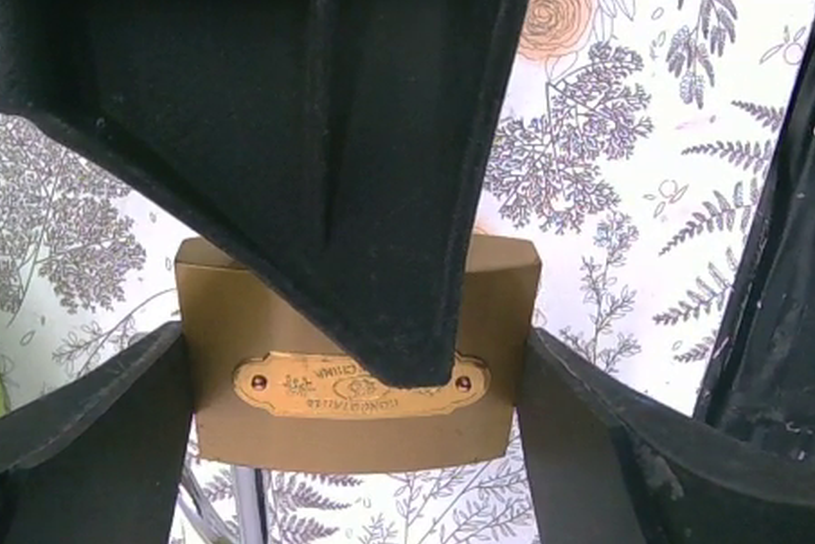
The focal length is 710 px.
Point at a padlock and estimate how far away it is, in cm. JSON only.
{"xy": [286, 402], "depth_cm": 13.8}
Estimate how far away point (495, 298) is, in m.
0.134
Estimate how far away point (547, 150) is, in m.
0.296
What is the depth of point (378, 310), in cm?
11.7
